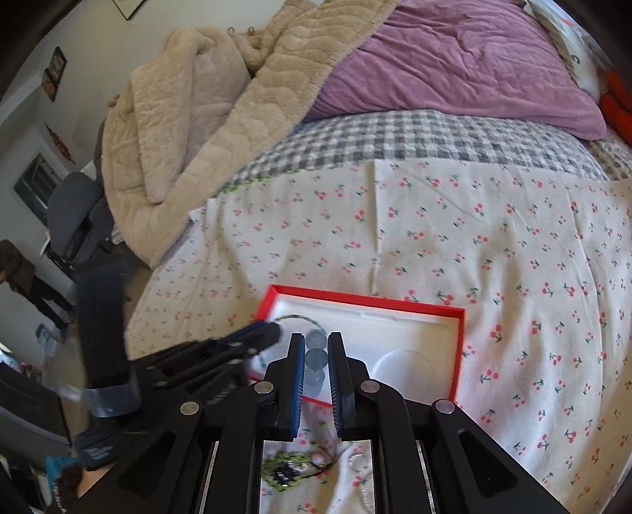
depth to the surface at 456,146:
10.8 in
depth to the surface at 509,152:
9.3 in
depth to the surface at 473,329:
7.5 in
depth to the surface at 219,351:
6.6 in
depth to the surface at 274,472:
7.0 in
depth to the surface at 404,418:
2.4 in
